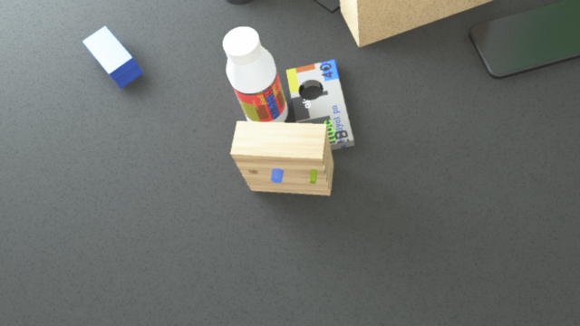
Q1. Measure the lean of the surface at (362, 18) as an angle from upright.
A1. 0°

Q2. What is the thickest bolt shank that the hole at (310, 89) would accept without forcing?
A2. 2.5 cm

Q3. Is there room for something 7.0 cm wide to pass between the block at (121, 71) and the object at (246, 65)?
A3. yes

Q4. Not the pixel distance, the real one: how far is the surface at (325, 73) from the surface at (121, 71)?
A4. 22.2 cm

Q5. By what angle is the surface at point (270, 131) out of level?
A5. 0°

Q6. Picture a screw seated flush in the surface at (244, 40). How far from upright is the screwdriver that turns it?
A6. 0°

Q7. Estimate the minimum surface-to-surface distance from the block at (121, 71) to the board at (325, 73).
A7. 16.7 cm

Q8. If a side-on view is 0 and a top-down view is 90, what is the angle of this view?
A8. 62°

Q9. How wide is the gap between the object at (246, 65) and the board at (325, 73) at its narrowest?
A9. 0.6 cm

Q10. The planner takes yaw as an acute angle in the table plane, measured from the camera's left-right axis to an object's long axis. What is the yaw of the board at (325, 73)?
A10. 82°

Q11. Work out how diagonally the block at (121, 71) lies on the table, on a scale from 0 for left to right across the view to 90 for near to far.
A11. 51°

